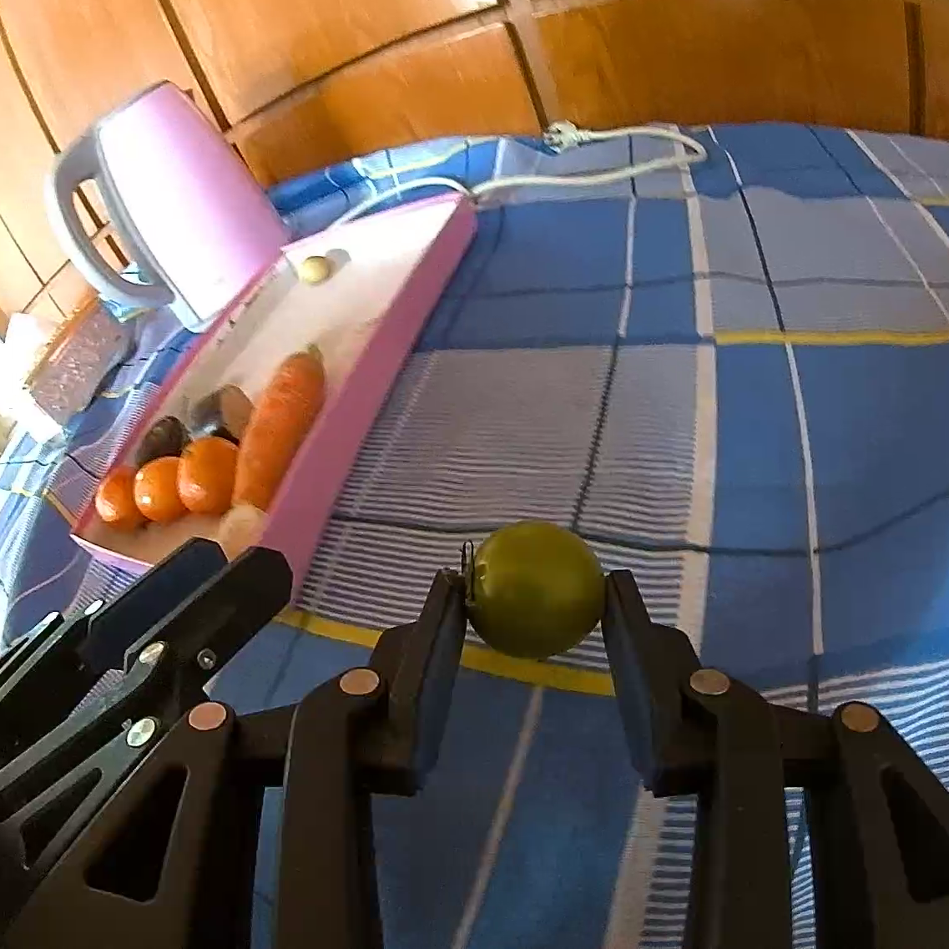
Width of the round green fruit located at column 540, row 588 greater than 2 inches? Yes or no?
No.
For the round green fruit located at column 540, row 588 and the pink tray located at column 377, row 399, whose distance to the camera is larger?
The pink tray.
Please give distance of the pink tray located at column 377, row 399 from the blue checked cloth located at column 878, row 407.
8.6 inches.
